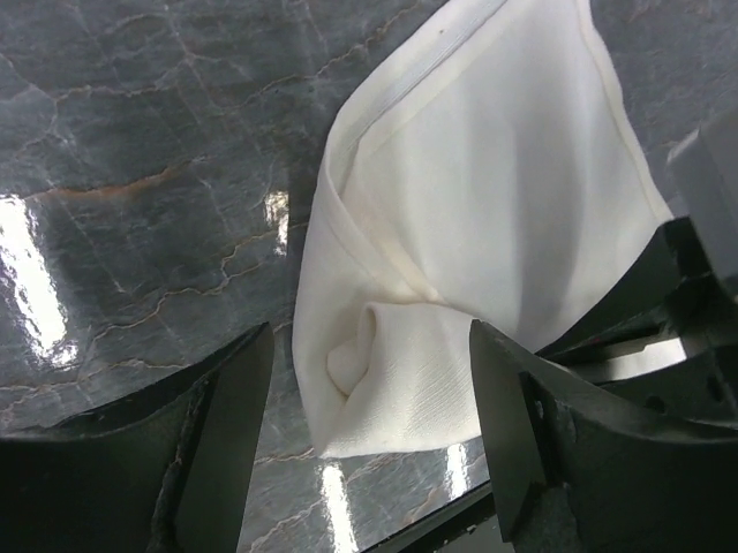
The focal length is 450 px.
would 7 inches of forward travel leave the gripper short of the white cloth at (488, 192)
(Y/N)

N

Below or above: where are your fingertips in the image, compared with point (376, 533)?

above

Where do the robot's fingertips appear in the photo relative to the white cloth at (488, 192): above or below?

below

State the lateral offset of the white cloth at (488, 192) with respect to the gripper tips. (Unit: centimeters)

right 5.5 centimeters

